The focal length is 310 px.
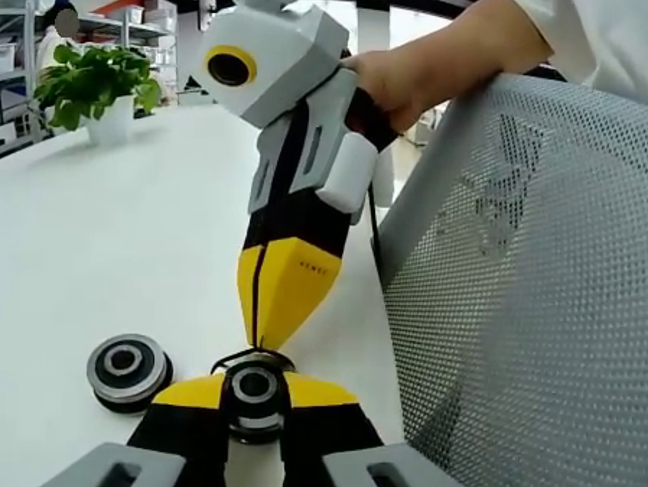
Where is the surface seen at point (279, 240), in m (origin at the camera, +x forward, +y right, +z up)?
(0.125, -0.018, 0.001)

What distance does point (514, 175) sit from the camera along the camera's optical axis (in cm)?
17.5

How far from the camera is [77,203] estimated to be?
30.4cm

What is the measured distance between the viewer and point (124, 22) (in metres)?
2.241

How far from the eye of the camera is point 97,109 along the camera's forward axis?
0.543m

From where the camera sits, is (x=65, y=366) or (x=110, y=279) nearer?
(x=65, y=366)

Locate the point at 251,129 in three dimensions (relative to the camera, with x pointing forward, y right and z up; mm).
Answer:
(803, -196, 324)

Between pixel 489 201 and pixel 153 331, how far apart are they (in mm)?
235

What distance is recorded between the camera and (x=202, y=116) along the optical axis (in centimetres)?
110.8

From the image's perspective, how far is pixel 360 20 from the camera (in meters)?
4.566

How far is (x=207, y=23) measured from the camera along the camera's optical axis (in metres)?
1.524

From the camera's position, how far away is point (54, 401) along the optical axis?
9.5cm

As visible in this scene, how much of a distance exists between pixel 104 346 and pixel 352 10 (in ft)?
20.300

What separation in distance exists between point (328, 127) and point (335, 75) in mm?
33

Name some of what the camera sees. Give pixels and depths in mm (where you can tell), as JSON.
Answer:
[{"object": "rubber ring", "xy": [251, 356]}, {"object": "wheel", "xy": [254, 393], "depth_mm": 121}]

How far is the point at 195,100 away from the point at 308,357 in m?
2.031

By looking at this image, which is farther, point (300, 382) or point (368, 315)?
point (368, 315)

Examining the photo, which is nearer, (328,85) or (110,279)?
(328,85)
